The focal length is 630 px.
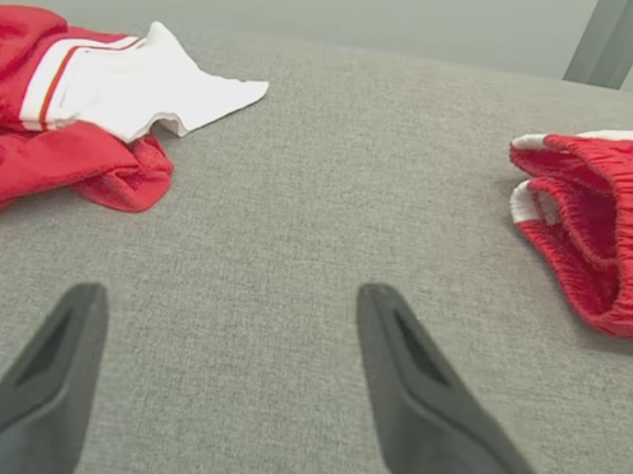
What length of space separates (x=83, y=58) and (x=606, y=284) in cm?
28.0

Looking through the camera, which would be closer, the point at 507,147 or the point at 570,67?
the point at 507,147

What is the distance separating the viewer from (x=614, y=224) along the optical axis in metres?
0.287

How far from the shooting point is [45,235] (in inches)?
10.30

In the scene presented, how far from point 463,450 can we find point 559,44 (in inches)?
32.61

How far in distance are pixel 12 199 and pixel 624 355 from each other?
26.8 cm

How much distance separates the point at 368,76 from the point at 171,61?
14.4 centimetres

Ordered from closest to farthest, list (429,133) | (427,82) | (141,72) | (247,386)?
1. (247,386)
2. (141,72)
3. (429,133)
4. (427,82)

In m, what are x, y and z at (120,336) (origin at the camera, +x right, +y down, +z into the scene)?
(-0.074, 0.038, 0.230)

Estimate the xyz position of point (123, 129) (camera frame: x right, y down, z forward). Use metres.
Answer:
(-0.093, -0.052, 0.293)

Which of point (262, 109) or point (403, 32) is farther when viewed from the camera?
point (403, 32)

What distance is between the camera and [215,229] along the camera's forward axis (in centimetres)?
28.4

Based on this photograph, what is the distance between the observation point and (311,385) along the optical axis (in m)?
0.232

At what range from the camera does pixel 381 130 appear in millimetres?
380

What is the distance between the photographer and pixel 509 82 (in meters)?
0.493

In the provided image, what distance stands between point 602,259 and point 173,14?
0.654 meters

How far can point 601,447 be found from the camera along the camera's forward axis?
23.8 cm

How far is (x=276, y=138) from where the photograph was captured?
1.159 feet

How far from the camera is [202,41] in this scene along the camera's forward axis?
1.520 ft

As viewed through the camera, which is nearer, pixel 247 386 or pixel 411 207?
pixel 247 386

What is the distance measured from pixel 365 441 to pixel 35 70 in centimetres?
24.4

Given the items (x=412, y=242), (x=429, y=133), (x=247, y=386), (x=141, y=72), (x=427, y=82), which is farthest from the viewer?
(x=427, y=82)

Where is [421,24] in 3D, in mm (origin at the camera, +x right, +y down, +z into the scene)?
(123, -257, 799)
